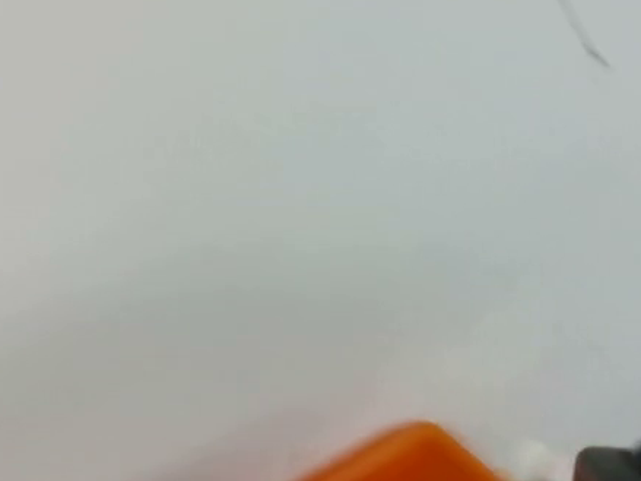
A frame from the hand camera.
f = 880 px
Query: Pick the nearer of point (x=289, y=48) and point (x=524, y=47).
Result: Comparing point (x=289, y=48) and point (x=524, y=47), the smaller distance from the camera belongs to point (x=289, y=48).
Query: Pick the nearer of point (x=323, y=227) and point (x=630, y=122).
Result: Comparing point (x=323, y=227) and point (x=630, y=122), the smaller distance from the camera belongs to point (x=323, y=227).
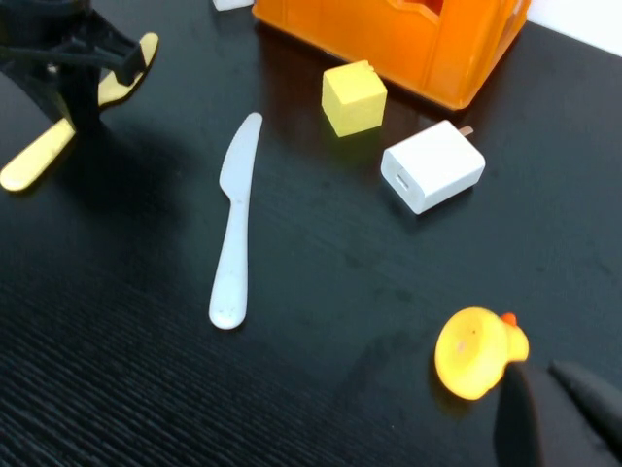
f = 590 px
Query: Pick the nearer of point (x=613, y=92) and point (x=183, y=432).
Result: Comparing point (x=613, y=92) and point (x=183, y=432), the smaller distance from the camera belongs to point (x=183, y=432).
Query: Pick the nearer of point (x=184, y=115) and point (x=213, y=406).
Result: Comparing point (x=184, y=115) and point (x=213, y=406), the smaller distance from the camera belongs to point (x=213, y=406).
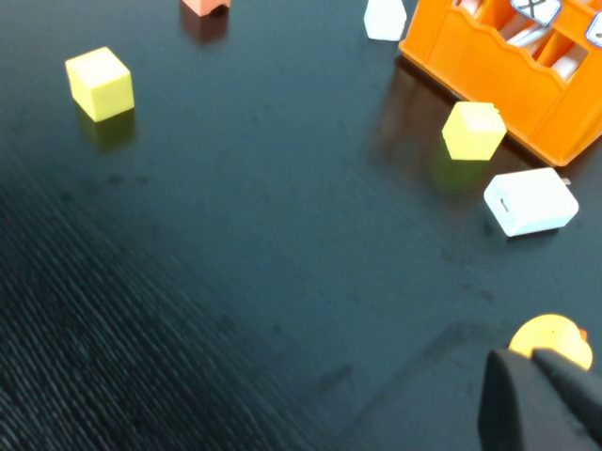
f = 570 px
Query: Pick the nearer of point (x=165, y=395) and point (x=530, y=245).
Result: Comparing point (x=165, y=395) and point (x=530, y=245), the smaller distance from the camera belongs to point (x=165, y=395).
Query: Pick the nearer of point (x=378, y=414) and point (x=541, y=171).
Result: Comparing point (x=378, y=414) and point (x=541, y=171), the smaller distance from the camera belongs to point (x=378, y=414).
